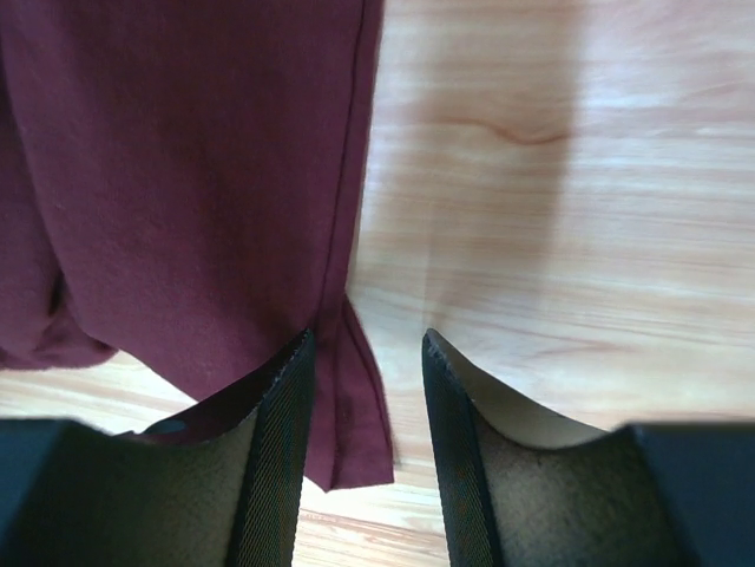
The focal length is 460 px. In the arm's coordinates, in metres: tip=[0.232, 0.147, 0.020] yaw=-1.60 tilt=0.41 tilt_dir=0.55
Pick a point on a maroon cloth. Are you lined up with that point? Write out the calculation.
Maroon cloth: pixel (184, 141)
Going straight down, the gripper lands at: (373, 332)
Gap right in the picture ≈ -0.049 m
Gap up in the picture ≈ 0.064 m
Picture right, in the arm's axes = (cos(yaw), sin(yaw)) = (cos(-1.60), sin(-1.60)) = (-0.029, -1.000)
Picture up, in the arm's axes = (-sin(yaw), cos(yaw)) = (1.000, -0.029)
Move = gap right · picture right + gap up · picture up = -0.049 · (-0.029, -1.000) + 0.064 · (1.000, -0.029) = (0.065, 0.047) m
New position = tip + move = (0.232, 0.147) + (0.065, 0.047) = (0.297, 0.194) m
Distance to move = √(0.065² + 0.047²) = 0.080 m
Lined up (within 0.02 m)? 0.080 ≥ 0.02, so no
